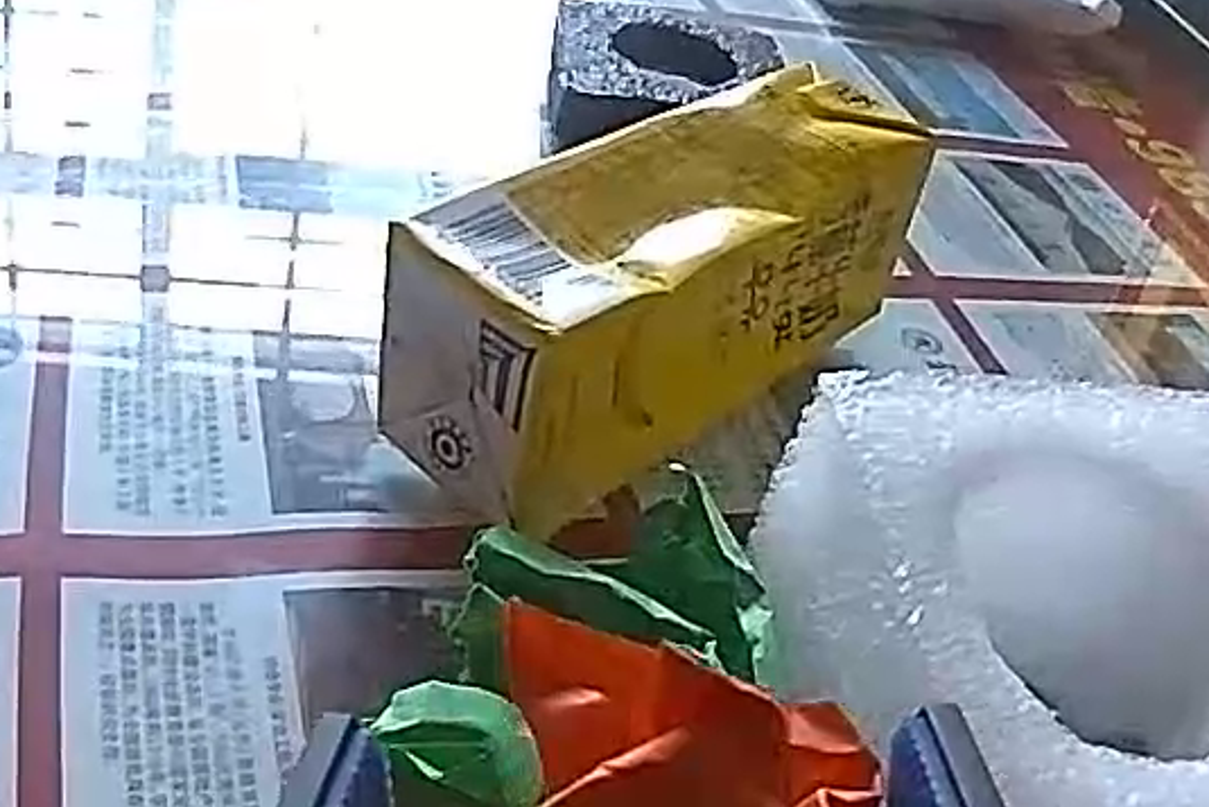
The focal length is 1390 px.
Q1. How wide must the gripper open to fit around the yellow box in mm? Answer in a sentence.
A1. Side to side, the width of the yellow box is about 58 mm.

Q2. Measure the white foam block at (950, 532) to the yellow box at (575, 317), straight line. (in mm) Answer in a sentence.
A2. Going straight from the white foam block at (950, 532) to the yellow box at (575, 317) covers 68 mm.

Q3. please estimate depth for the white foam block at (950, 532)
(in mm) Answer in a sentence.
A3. The depth of the white foam block at (950, 532) is 182 mm.

